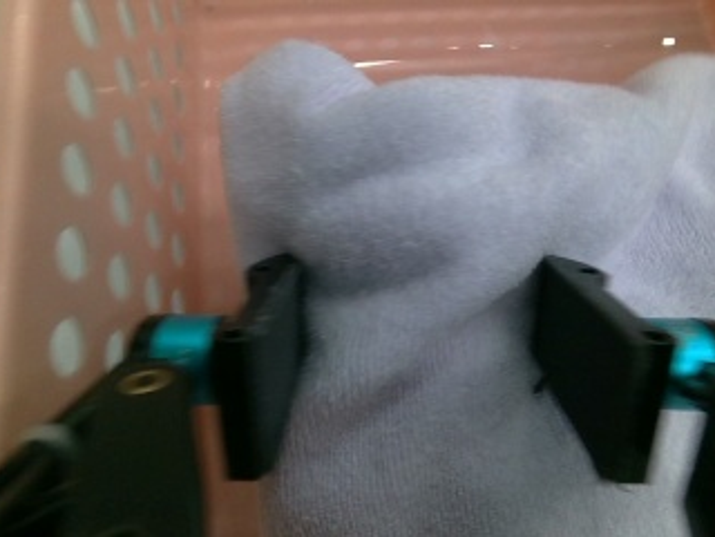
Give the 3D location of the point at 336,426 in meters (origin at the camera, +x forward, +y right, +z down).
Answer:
(0.096, -0.004, 0.031)

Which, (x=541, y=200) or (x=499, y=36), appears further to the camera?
(x=499, y=36)

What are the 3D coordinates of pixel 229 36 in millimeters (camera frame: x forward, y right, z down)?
(177, -47, -84)

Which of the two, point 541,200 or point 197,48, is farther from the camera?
point 197,48

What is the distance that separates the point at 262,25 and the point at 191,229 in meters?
0.083

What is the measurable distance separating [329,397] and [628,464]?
5.3 cm

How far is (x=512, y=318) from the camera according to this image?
4.25 inches

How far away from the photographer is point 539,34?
18.5 cm

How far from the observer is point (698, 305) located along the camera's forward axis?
12.8 cm

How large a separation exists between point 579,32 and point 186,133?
15.3 centimetres

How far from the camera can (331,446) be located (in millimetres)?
96

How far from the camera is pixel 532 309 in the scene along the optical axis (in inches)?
4.32

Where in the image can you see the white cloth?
(481, 191)

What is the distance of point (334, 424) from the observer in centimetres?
9.6

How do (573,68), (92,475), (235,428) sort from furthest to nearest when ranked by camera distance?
(573,68) > (235,428) > (92,475)

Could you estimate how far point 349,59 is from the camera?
17.7 centimetres

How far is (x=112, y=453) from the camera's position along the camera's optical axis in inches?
2.18
